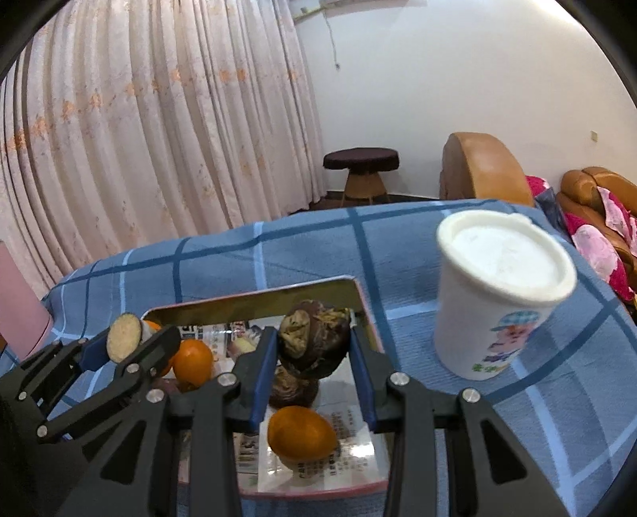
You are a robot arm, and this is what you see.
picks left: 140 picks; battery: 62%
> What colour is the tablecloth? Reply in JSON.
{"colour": "blue"}
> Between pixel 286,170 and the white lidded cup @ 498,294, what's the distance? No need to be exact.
2014 mm
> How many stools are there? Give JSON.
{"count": 1}
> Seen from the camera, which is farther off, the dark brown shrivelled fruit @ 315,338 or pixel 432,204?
pixel 432,204
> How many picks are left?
140 picks
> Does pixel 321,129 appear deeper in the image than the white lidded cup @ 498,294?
yep
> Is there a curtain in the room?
Yes, there is a curtain in the room.
